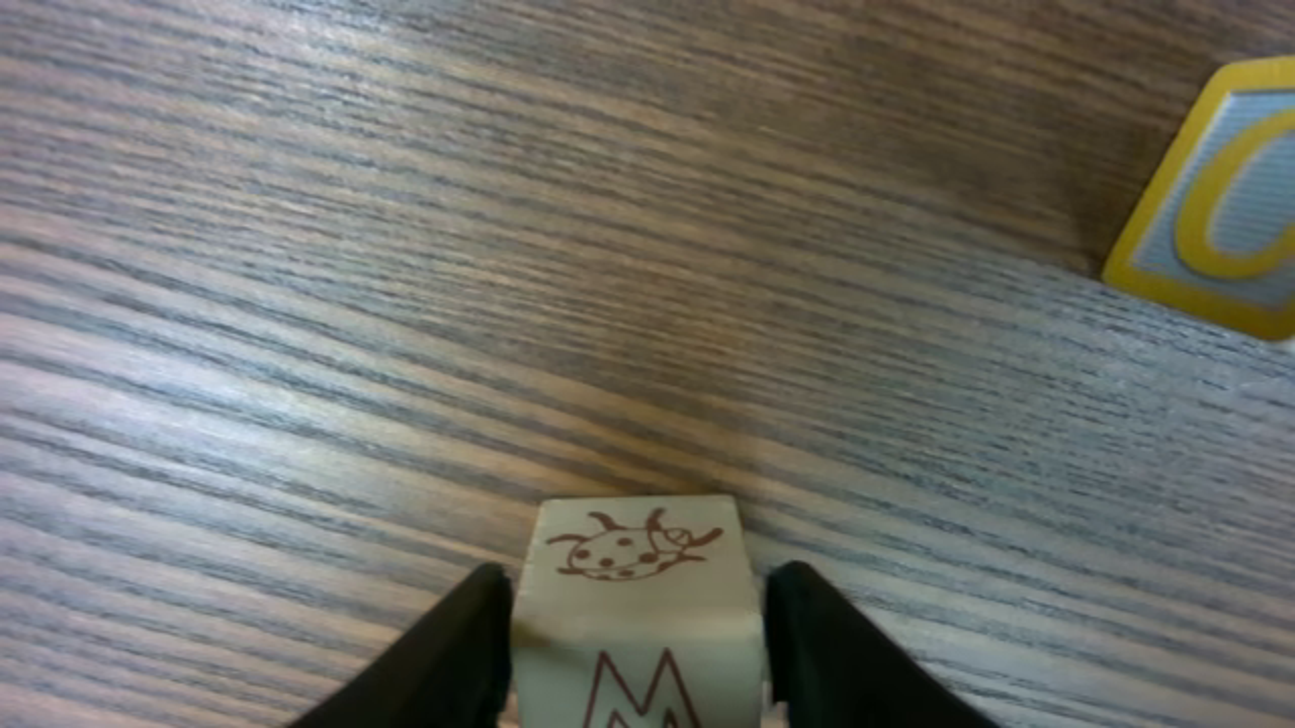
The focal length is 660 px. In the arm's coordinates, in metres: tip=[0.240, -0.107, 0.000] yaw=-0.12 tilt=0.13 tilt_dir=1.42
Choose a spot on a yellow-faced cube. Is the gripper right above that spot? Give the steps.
Yellow-faced cube: pixel (1202, 259)
Going straight down, the gripper lands at: (642, 597)
Error right in the picture ≈ 0.065 m
Error up in the picture ≈ 0.050 m
Picture right, in the arm's axes = (cos(yaw), sin(yaw)) = (cos(-0.12), sin(-0.12)) = (0.993, -0.120)
Picture up, in the arm's axes = (-sin(yaw), cos(yaw)) = (0.120, 0.993)
Move = error right * picture right + error up * picture up = 0.065 * (0.993, -0.120) + 0.050 * (0.120, 0.993) = (0.071, 0.042) m
Goal = tip + move = (0.240, -0.107) + (0.071, 0.042) = (0.311, -0.065) m
Length of the move = sqrt(0.071^2 + 0.042^2) = 0.082 m
Lined up (within 0.02 m)? 0.082 >= 0.02, so no
